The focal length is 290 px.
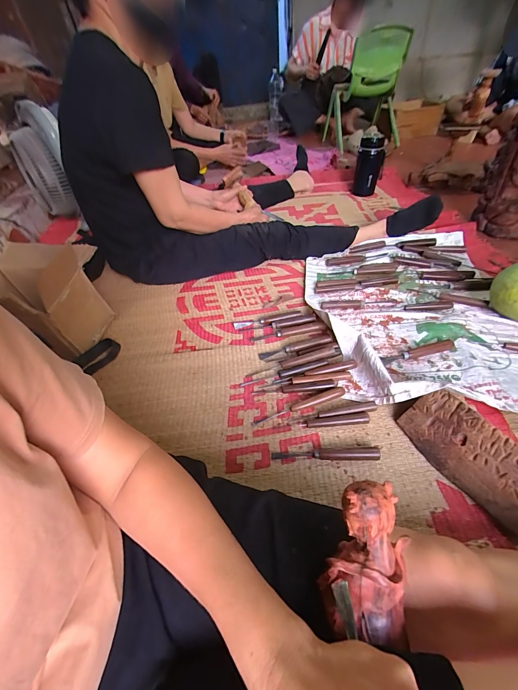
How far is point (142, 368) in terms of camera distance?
0.644 m

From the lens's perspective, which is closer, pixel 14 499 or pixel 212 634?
pixel 14 499

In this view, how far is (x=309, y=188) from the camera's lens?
4.170 feet

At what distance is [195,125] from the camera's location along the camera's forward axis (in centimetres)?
155.4

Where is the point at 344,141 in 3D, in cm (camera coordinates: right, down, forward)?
(49.2, -116.7, 165.7)

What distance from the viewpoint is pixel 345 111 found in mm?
1770

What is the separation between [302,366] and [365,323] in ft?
0.701

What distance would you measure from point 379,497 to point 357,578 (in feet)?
0.214

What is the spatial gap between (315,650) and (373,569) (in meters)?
0.075

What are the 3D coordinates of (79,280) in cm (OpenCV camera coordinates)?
(-40.9, -14.6, 66.0)

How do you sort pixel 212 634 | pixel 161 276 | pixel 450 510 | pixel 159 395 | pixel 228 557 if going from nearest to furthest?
pixel 228 557, pixel 212 634, pixel 450 510, pixel 159 395, pixel 161 276

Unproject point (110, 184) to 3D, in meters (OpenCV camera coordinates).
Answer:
(-0.328, -0.356, 0.640)

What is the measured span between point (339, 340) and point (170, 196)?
516mm

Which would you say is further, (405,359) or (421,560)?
(405,359)

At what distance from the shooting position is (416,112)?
1.621m

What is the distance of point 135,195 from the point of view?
0.663 m

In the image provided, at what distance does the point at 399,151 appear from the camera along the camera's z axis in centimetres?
155.5

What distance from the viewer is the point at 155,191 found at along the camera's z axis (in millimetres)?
658

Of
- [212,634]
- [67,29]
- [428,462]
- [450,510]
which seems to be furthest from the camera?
[67,29]

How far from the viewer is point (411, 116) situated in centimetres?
160.6

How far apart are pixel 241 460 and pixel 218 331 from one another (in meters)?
0.328

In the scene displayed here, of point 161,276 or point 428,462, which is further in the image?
point 161,276
